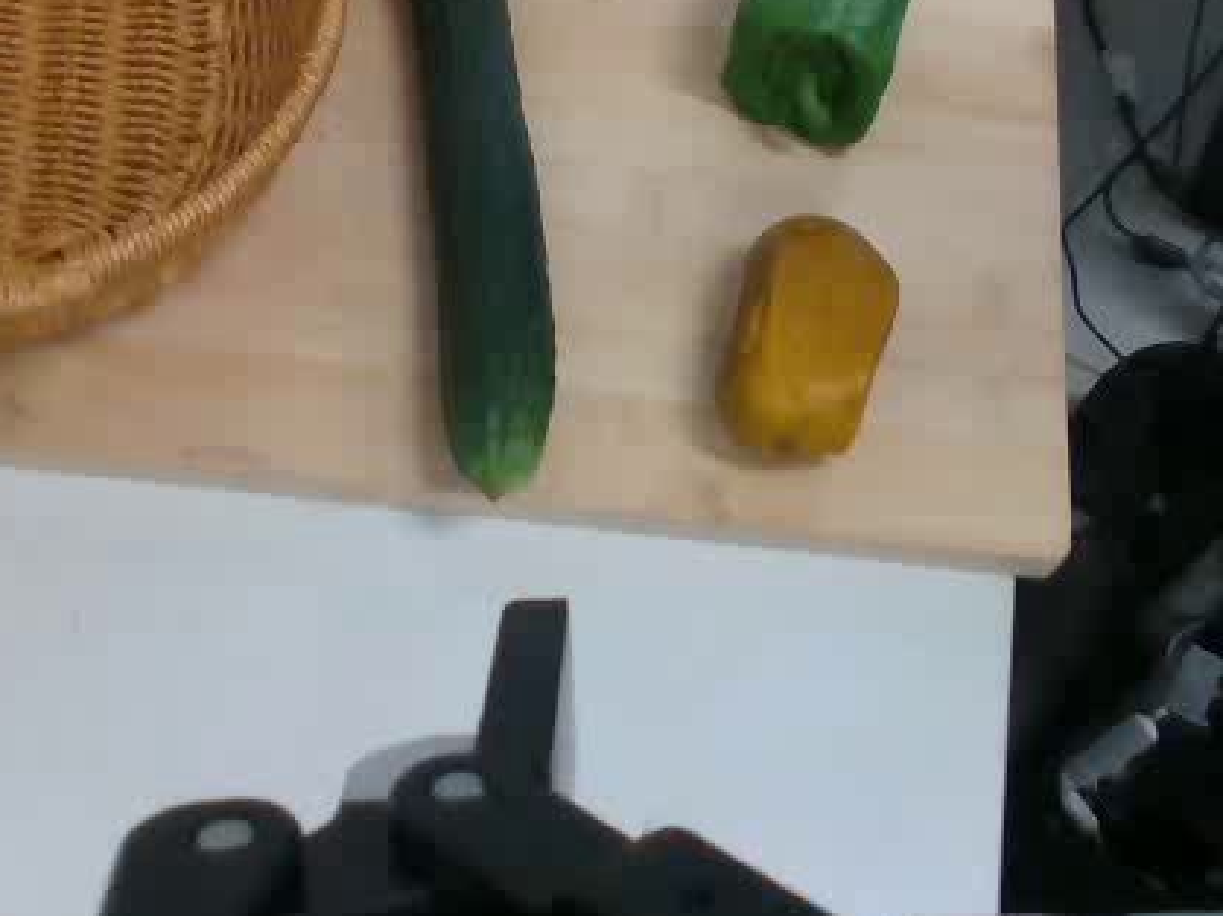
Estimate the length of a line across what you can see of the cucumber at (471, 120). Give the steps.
Real size ≈ 3.9 cm
Opposite edges: (420, 125), (525, 116)
Size in pixels = √((525 − 420)² + (125 − 116)²) = 105 px
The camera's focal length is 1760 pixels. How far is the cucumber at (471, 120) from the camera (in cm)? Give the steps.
Depth = focal length × real size / size in pixels = 1760 × 3.9 / 105 = 65.4 cm
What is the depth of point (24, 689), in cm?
56.6
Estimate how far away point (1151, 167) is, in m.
1.585
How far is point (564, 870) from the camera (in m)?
0.124
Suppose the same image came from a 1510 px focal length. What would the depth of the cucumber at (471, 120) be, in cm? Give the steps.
Depth = focal length × real size / size in pixels = 1510 × 3.9 / 105 = 56.1 cm
